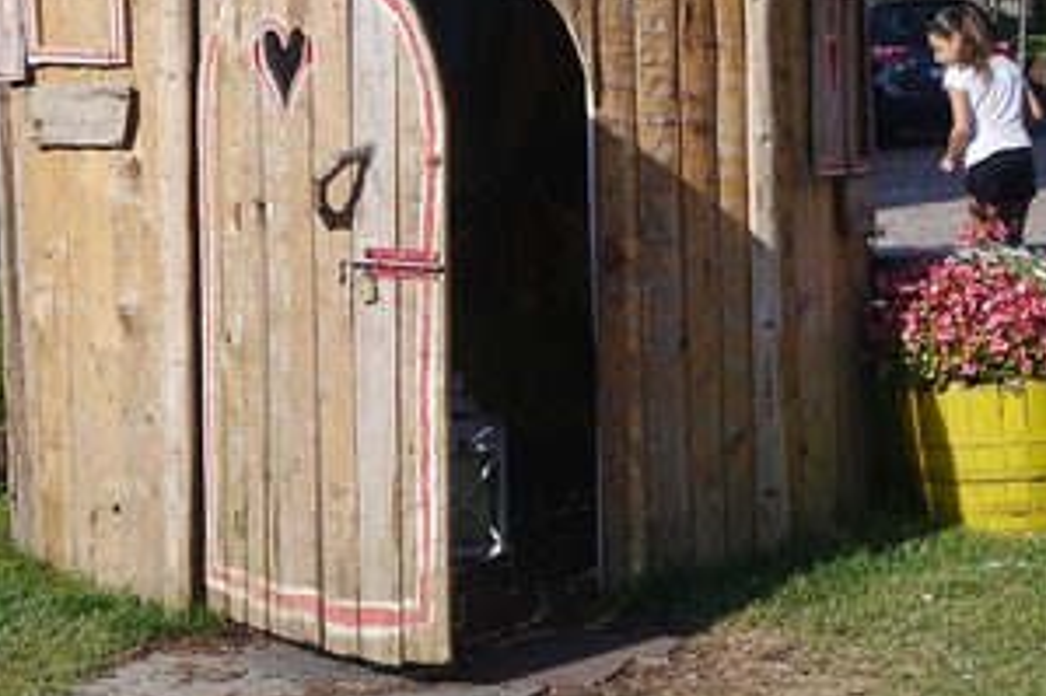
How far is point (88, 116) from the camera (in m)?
7.726
